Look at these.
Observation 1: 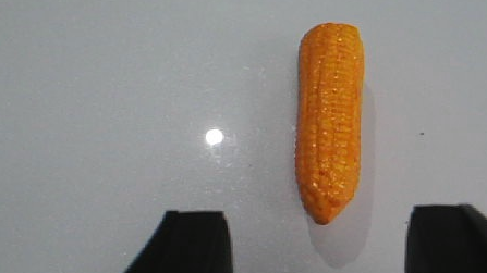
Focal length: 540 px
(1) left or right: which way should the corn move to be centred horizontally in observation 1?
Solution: Left
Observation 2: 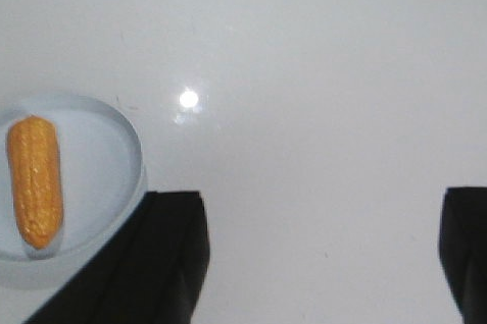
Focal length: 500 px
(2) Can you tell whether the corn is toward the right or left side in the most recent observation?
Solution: Left
